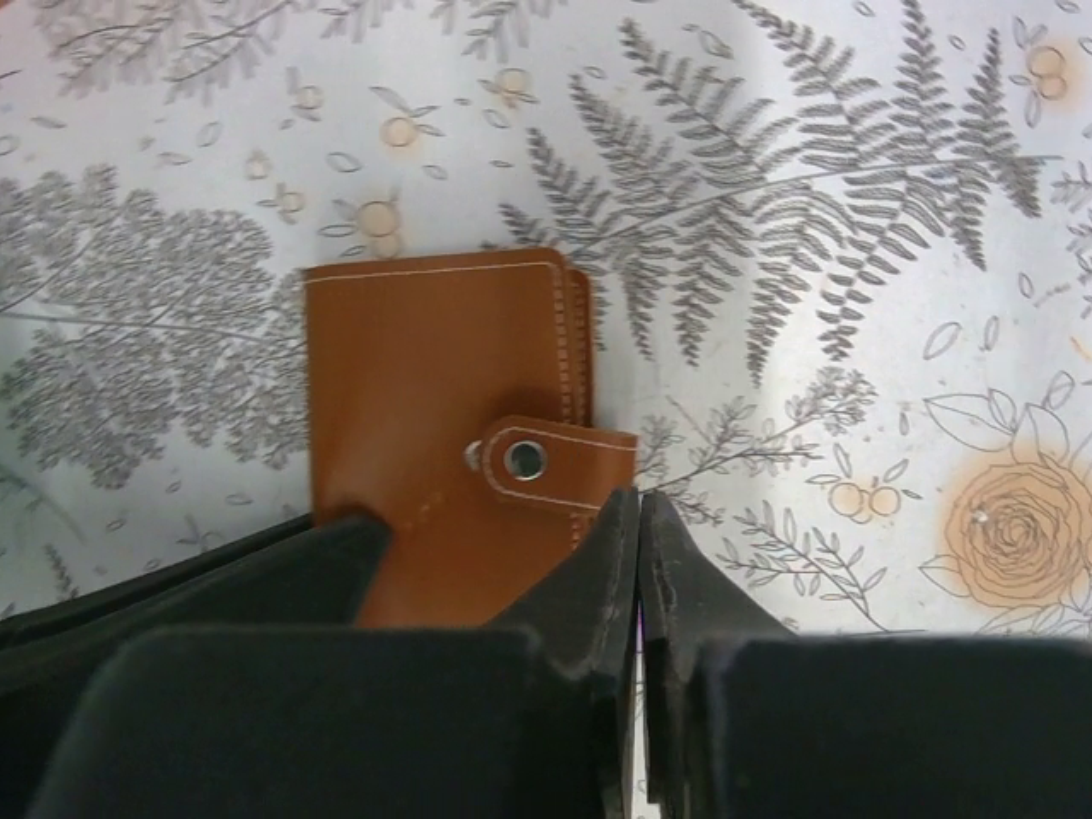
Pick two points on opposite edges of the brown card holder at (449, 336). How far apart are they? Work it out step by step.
Actual span ≈ 7.6 cm
Edges: (311, 452), (592, 429)
Apparent span = sqrt((592 - 311)^2 + (452 - 429)^2) = 282 px
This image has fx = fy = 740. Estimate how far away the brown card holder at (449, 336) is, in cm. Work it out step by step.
Distance from the camera = focal length * actual span / apparent span = 740 * 7.6 / 282 = 19.9 cm
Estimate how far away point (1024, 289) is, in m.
0.197
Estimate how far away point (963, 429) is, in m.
0.201
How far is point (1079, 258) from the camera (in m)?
0.196
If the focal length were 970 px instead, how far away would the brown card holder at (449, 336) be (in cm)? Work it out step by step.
Distance from the camera = focal length * actual span / apparent span = 970 * 7.6 / 282 = 26.1 cm
